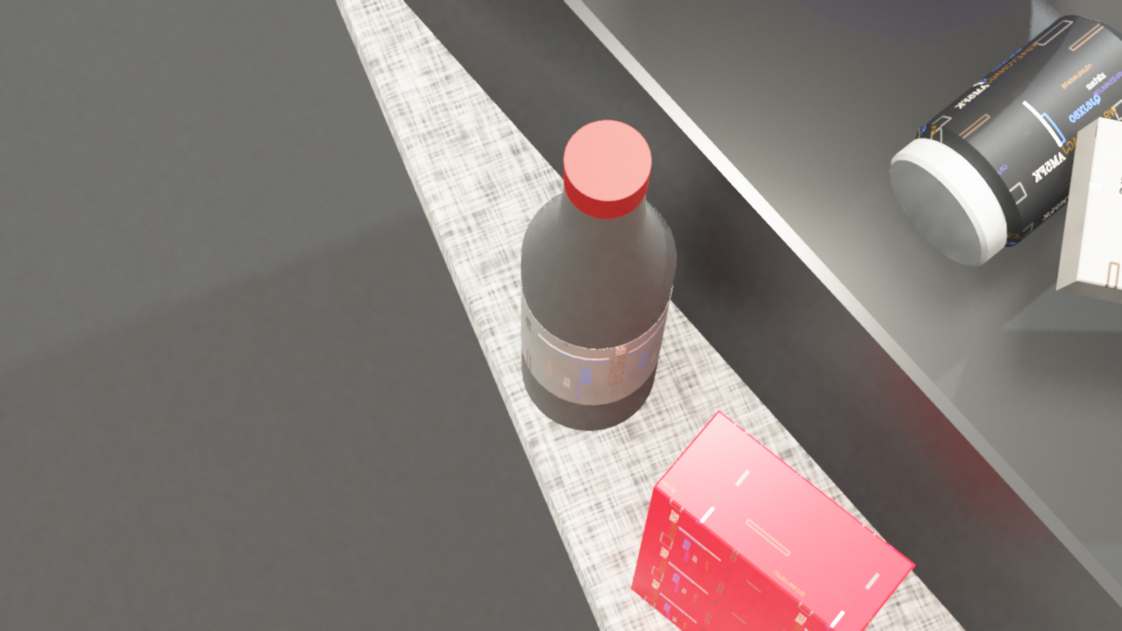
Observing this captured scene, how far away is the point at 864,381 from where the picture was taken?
0.822 m

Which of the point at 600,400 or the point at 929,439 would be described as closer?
the point at 929,439

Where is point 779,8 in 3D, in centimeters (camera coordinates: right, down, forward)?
(10.3, -14.5, 101.3)

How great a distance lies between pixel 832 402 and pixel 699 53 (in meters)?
0.212

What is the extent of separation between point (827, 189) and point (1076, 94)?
12.1cm

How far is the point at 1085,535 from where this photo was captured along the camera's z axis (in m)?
0.932

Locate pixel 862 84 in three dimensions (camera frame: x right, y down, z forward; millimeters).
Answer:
(140, -108, 1001)

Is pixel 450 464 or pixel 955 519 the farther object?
pixel 450 464

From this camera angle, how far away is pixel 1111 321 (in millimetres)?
965

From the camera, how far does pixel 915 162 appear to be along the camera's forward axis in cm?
92.8

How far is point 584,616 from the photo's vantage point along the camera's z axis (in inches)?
65.59

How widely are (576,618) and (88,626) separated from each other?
1.235 ft

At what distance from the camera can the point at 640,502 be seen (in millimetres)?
937

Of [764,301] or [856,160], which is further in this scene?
[856,160]

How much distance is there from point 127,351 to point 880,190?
0.900m

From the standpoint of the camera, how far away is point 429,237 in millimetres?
1767

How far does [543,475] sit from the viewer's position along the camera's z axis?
942mm
